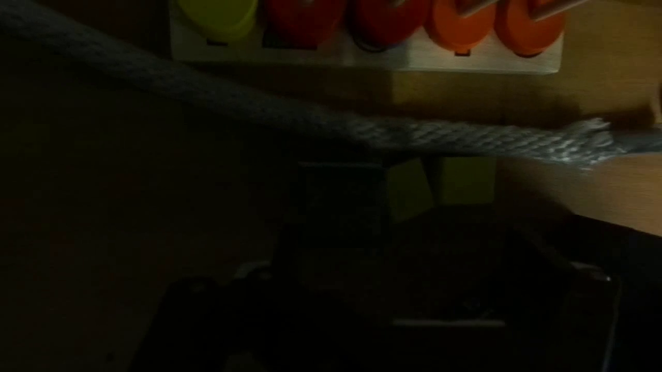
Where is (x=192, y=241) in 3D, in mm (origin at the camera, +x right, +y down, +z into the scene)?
(-80, 30, 215)

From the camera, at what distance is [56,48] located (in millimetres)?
182

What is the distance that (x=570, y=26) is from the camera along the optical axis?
229 mm

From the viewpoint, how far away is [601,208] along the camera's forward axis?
0.828 feet

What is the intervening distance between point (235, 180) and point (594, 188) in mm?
229

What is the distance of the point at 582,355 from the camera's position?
0.252 ft

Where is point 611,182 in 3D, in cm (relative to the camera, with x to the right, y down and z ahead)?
(18.4, -0.4, 25.1)

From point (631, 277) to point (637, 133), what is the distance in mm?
93

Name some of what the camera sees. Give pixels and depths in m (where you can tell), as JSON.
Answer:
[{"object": "dark cube-like block", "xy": [341, 201], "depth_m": 0.175}, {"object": "rope", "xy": [249, 104]}, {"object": "peg board", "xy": [414, 61], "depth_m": 0.209}]

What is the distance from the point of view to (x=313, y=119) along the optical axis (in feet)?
0.662

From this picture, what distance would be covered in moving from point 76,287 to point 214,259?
76 millimetres

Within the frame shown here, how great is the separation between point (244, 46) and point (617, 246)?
0.224 meters

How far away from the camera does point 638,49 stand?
0.776 ft

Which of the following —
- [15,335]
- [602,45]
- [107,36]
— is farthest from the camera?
[602,45]

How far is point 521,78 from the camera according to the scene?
0.230 m

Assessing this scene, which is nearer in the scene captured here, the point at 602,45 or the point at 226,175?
the point at 226,175

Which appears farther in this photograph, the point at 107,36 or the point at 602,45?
the point at 602,45

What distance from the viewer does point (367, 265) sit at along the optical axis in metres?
0.233
